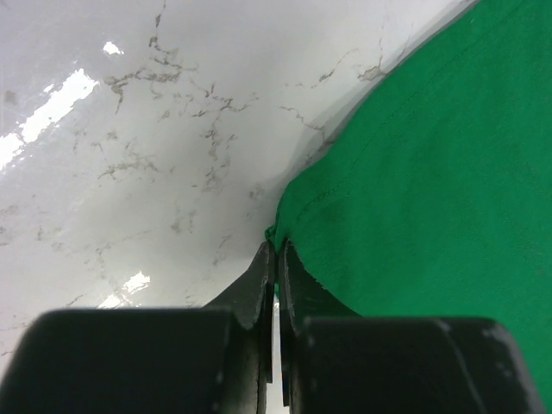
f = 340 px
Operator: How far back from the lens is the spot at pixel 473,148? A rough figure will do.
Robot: 0.18 metres.
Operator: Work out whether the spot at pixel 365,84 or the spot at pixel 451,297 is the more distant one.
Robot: The spot at pixel 451,297.
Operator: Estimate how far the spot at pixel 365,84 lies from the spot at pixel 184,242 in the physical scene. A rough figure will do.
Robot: 0.10 metres.
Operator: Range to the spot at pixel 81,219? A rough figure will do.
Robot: 0.12 metres.
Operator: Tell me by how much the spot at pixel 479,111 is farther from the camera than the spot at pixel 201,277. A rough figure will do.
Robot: 0.02 metres.
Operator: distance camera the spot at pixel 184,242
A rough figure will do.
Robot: 0.14 metres.
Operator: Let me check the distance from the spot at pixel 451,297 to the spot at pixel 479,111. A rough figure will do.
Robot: 0.11 metres.
